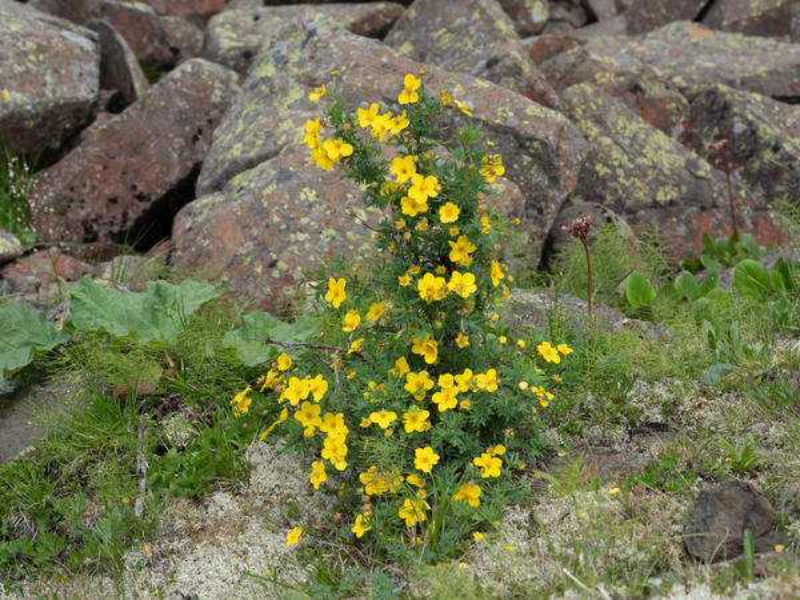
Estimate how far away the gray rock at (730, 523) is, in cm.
236.5
